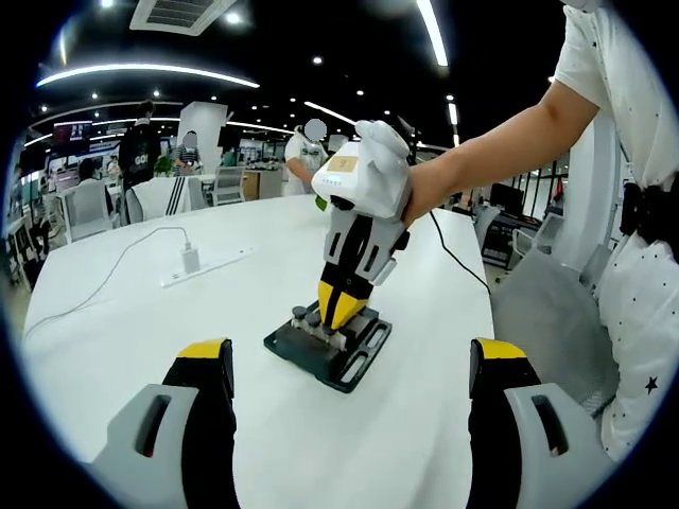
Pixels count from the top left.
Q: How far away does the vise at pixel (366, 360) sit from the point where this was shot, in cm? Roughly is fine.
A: 27 cm.
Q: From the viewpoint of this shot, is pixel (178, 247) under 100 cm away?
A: Yes.
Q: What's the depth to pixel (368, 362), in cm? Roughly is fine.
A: 26 cm.
